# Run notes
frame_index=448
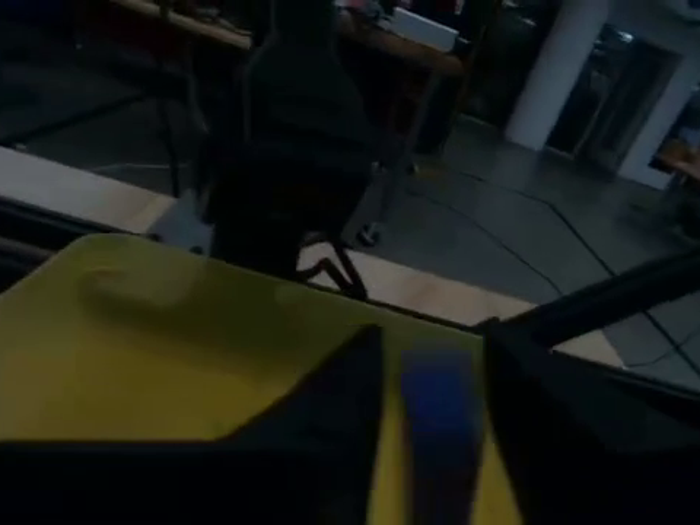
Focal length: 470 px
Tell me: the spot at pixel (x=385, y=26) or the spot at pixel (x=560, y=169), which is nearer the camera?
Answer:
the spot at pixel (x=385, y=26)
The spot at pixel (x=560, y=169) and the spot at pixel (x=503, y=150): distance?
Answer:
0.7 m
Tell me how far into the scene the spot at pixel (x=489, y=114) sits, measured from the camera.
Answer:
5.1 m
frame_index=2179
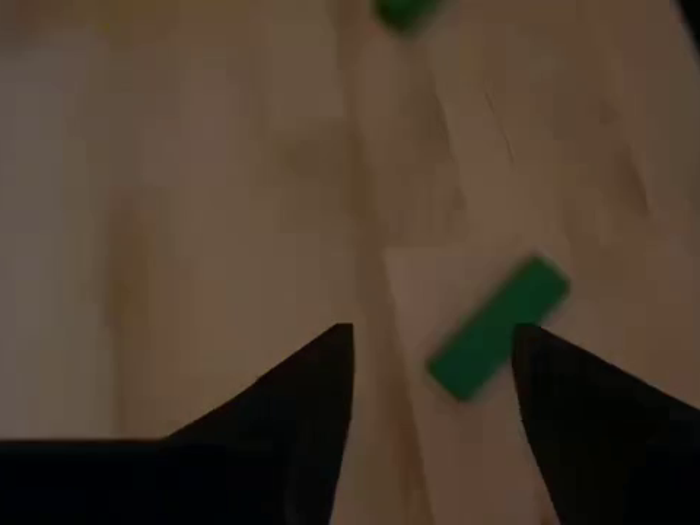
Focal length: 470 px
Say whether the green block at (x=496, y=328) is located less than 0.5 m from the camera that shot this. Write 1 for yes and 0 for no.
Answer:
1
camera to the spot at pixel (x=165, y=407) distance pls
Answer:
0.2 m
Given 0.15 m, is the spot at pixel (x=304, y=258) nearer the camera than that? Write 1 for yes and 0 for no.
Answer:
0
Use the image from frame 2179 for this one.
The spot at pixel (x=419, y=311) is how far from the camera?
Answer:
0.2 m
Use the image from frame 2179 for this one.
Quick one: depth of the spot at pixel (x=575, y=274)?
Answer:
0.2 m
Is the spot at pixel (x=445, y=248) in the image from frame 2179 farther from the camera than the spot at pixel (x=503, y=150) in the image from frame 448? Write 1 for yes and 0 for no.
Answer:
0
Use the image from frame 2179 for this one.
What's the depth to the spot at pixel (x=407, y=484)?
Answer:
0.2 m
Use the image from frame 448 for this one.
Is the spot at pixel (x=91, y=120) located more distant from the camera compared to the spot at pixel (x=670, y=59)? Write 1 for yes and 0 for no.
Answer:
0
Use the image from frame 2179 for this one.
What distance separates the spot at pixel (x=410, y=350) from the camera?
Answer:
0.2 m
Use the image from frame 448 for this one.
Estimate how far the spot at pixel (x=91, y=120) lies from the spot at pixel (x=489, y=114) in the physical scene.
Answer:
3.8 m
